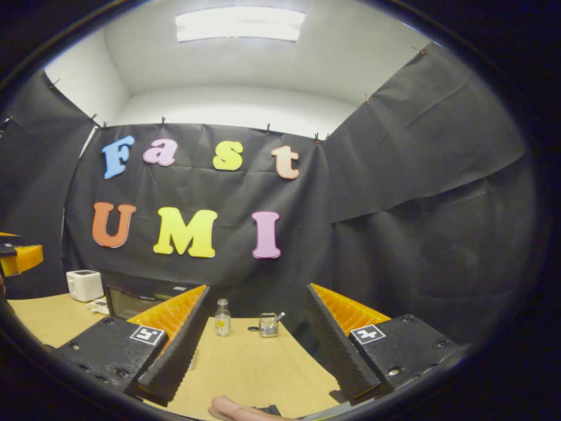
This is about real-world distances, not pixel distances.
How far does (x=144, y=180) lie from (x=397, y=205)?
53.78 inches

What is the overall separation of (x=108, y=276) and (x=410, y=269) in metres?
1.49

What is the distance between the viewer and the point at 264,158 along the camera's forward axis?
121.7cm

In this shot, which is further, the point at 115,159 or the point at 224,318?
the point at 115,159

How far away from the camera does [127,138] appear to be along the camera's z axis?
2.913 ft

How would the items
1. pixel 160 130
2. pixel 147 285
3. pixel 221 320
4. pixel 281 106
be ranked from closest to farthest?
pixel 221 320 → pixel 147 285 → pixel 160 130 → pixel 281 106

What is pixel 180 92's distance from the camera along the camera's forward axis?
1551 mm

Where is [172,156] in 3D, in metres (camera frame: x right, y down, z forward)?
(-0.679, -0.404, 1.010)

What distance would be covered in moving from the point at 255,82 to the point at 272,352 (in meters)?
2.74

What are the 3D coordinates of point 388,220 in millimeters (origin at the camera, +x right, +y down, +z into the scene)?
(501, 46, 763)

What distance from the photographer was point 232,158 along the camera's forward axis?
44.98 inches

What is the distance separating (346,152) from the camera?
3.636ft

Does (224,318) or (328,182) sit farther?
(328,182)

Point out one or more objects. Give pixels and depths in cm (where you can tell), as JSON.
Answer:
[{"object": "small bottle", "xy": [222, 318], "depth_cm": 59.6}, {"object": "glass jar", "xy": [267, 325]}]

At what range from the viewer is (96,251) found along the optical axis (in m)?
0.64

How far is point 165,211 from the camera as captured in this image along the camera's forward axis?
91.4 cm

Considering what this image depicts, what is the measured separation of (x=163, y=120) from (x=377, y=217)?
1.56 metres

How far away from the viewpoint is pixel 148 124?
981 mm
